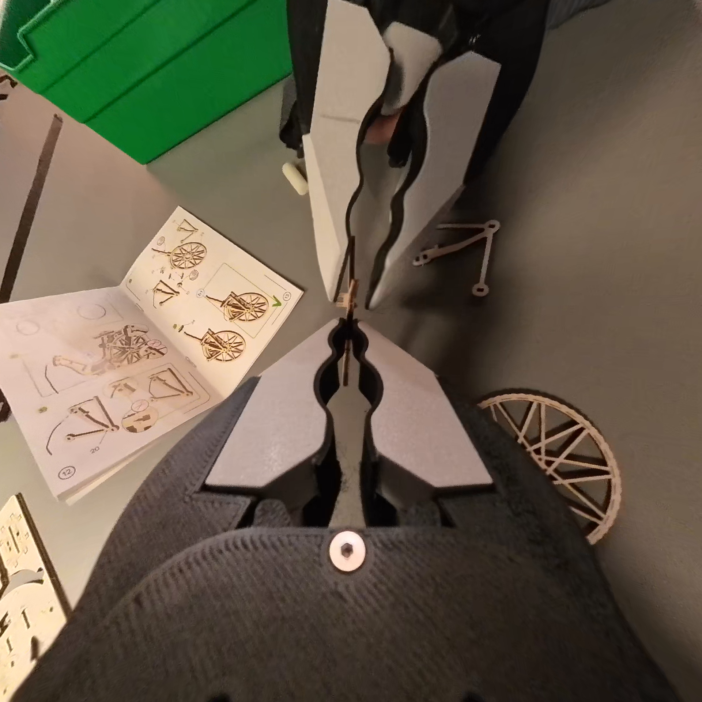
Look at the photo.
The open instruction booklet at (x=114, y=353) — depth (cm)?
20.1 cm

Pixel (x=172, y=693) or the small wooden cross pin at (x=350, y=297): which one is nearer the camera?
pixel (x=172, y=693)

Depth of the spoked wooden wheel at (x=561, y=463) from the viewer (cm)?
12.8 cm

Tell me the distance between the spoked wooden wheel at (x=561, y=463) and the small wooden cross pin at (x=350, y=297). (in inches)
4.7 in

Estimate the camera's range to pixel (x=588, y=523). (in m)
0.121 m

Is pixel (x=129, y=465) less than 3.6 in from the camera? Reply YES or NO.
NO

